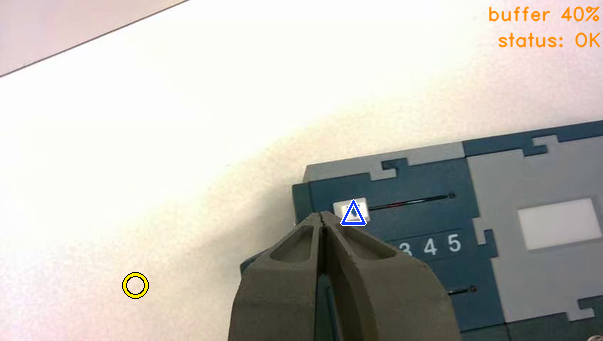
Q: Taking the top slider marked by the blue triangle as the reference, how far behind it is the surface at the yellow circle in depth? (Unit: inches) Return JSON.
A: {"value_in": 3.0}
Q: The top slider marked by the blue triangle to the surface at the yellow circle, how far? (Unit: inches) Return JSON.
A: {"value_in": 7.8}
